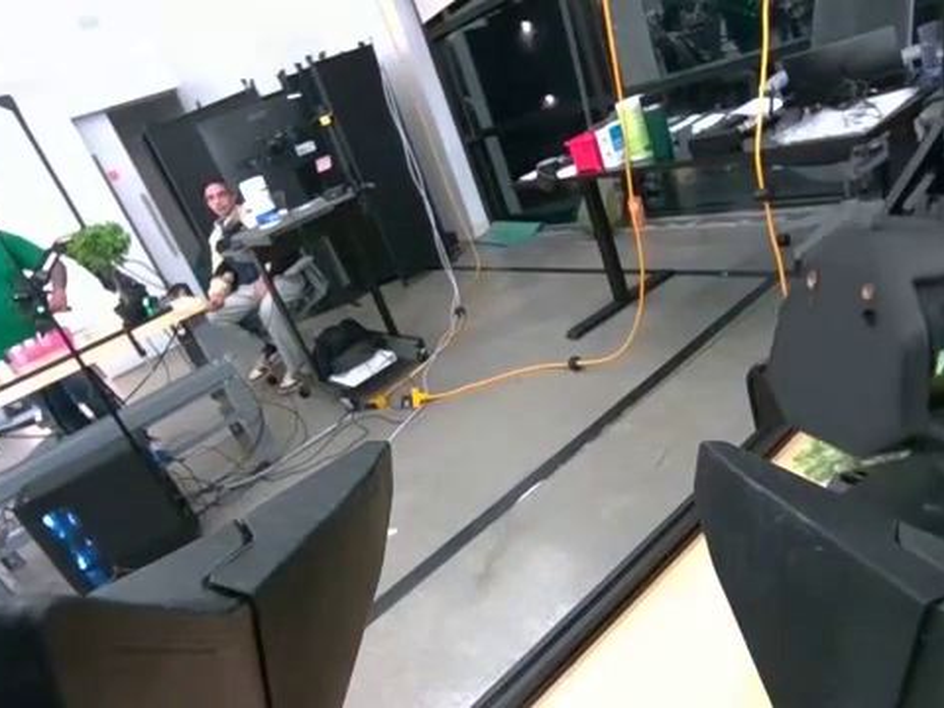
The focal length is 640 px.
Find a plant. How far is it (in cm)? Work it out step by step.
Pixel: (97, 246)
Endpoints: (83, 267), (115, 224)
Apparent size = √((115 - 83)² + (267 - 224)²) = 54 px
Real size ≈ 21.9 cm
Depth = focal length · real size / apparent size = 640 · 21.9 / 54 = 259.6 cm
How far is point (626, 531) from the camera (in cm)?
197.2
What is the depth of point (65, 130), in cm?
404.0
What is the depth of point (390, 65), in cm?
515.7
